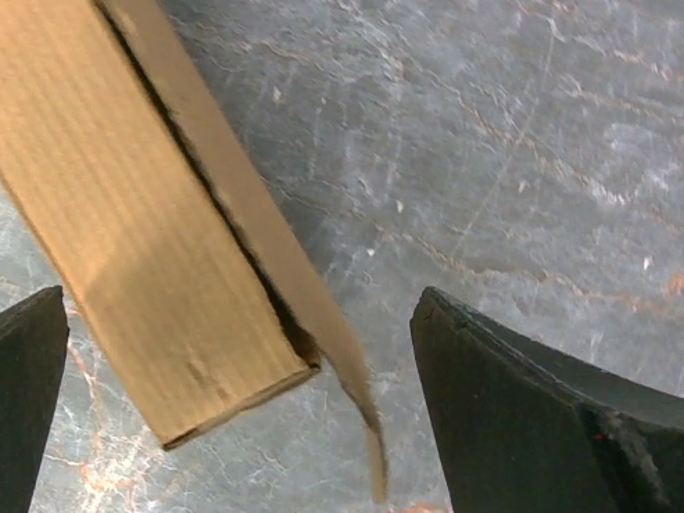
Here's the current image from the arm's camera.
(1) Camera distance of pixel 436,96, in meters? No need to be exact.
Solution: 0.27
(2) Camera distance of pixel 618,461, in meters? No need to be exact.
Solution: 0.07
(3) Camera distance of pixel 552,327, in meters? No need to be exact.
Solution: 0.30
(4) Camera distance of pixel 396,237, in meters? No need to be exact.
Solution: 0.27
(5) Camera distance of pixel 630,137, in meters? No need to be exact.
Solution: 0.30
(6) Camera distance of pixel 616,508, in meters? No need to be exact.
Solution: 0.07
